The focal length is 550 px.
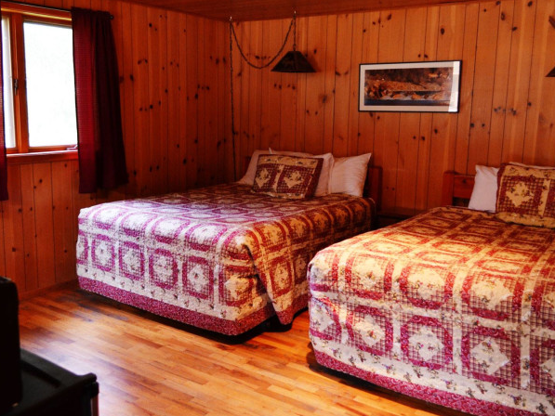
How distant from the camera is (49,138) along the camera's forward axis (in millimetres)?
3839

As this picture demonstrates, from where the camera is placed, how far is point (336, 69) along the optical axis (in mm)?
4610

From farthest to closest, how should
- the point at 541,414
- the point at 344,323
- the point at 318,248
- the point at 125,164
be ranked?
the point at 125,164
the point at 318,248
the point at 344,323
the point at 541,414

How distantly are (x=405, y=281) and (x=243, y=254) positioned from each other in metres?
0.93

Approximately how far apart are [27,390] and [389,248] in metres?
2.07

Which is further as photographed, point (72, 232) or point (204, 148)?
point (204, 148)

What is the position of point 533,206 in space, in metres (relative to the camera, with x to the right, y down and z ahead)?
(1.57, -0.01, 3.45)

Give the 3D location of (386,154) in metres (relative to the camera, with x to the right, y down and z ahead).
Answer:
(0.88, -0.43, 4.47)

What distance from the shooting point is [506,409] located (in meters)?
2.33

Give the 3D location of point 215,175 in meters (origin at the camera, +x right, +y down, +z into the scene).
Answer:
(-0.61, -0.31, 5.31)

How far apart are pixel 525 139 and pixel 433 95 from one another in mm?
726

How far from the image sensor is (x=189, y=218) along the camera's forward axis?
134 inches

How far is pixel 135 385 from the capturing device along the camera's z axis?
2639 millimetres

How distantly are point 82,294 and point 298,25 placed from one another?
285 centimetres

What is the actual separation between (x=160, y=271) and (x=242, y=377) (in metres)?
0.91

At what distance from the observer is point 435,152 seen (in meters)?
4.26

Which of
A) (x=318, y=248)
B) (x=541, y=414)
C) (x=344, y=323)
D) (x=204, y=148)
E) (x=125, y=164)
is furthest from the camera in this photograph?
(x=204, y=148)

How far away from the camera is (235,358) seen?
9.75ft

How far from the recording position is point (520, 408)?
2.30 m

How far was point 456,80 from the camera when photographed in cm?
410

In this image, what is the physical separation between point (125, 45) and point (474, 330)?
3.24 metres

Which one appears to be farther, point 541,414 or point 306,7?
point 306,7
